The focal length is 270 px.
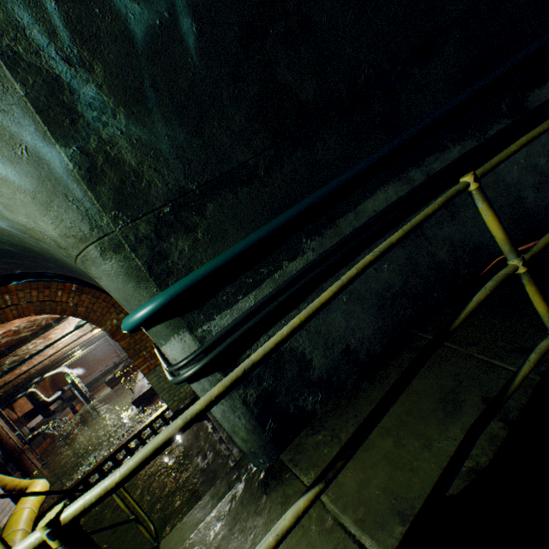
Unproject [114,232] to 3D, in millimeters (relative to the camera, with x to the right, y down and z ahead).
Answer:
(-1167, -310, 2002)

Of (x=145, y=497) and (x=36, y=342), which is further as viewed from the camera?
(x=36, y=342)

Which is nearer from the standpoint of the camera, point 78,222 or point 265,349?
point 265,349

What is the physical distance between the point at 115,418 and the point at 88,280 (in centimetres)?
4236

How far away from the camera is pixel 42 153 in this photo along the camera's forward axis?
1714mm

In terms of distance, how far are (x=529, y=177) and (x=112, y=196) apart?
387 cm

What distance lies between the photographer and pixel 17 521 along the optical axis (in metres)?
4.84

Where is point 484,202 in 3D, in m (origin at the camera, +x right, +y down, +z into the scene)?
(1.04, -0.36, 1.36)

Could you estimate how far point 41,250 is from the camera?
283cm

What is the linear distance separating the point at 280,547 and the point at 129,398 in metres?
39.0

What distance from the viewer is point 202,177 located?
7.51ft

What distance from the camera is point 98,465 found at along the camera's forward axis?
582cm

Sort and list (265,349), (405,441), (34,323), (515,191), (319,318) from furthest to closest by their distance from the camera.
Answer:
(34,323) → (515,191) → (319,318) → (405,441) → (265,349)

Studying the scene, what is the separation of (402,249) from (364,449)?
6.28 feet

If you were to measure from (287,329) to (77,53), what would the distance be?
2.07 metres

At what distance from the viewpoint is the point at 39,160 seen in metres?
1.72

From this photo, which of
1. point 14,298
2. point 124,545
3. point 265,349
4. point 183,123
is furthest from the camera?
point 14,298

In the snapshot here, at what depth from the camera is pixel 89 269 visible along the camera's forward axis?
2.05 metres

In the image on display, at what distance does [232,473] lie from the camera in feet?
8.28

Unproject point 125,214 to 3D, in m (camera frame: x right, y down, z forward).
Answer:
(-1.10, -0.44, 2.03)

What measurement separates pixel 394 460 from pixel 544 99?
11.4 feet

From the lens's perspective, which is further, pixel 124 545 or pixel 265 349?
pixel 124 545

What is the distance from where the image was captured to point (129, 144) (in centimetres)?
197
